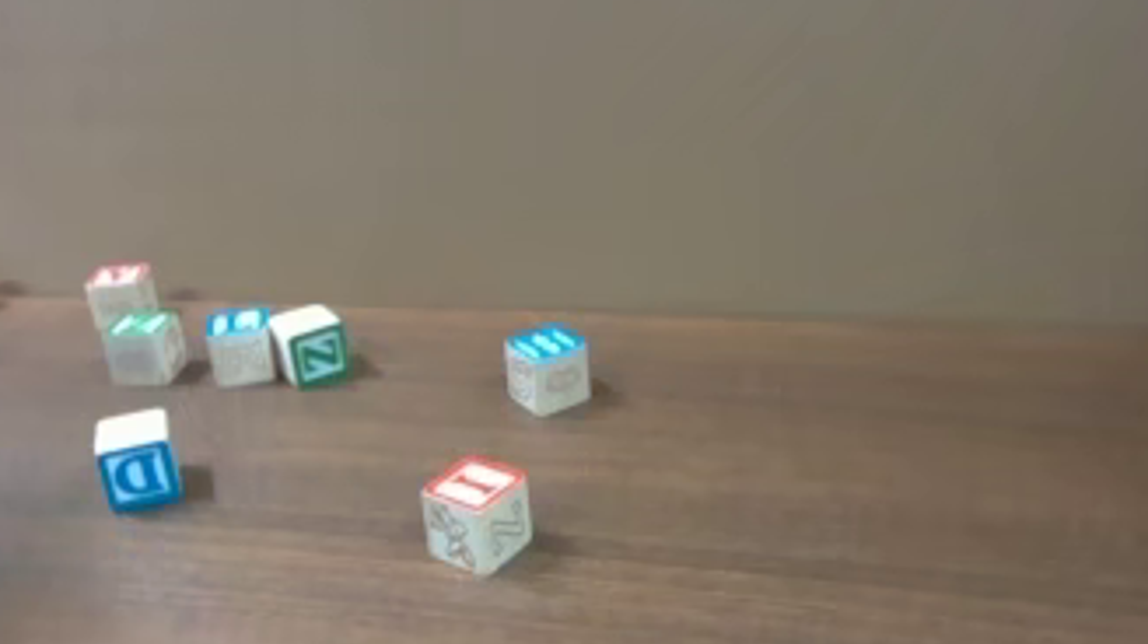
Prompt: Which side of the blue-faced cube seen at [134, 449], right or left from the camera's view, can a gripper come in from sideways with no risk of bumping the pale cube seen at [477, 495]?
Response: left

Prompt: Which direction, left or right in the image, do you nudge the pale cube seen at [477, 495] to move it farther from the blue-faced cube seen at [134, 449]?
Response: right

